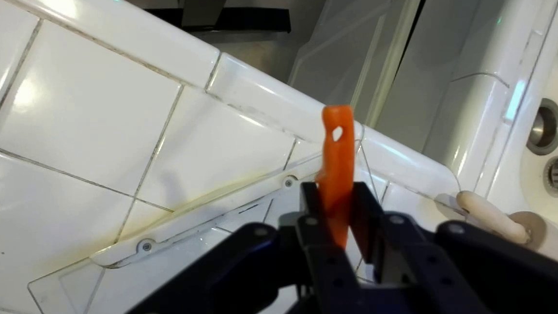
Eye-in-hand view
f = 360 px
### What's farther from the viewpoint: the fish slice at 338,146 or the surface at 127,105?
the surface at 127,105

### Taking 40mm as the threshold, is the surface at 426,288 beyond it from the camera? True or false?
true

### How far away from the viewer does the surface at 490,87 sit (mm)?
414mm

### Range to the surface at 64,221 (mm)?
271mm

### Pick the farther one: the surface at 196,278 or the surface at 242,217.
the surface at 242,217

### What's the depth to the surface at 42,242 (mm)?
266mm

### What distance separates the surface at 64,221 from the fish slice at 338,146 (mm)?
230mm

